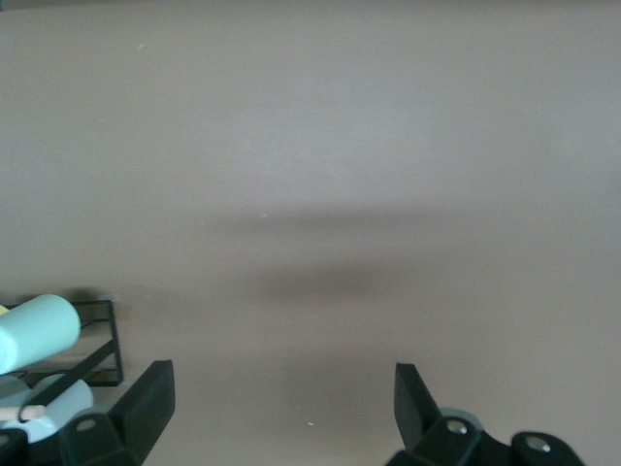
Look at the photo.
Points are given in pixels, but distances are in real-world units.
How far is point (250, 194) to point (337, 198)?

It's about 119 millimeters.

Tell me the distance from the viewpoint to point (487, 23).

Estimated at 478 millimeters.

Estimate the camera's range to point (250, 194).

It's about 518 millimeters away.

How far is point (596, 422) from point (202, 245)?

Best guess: 647 millimeters.

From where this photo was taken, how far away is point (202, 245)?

Roughly 531 millimeters from the viewpoint.

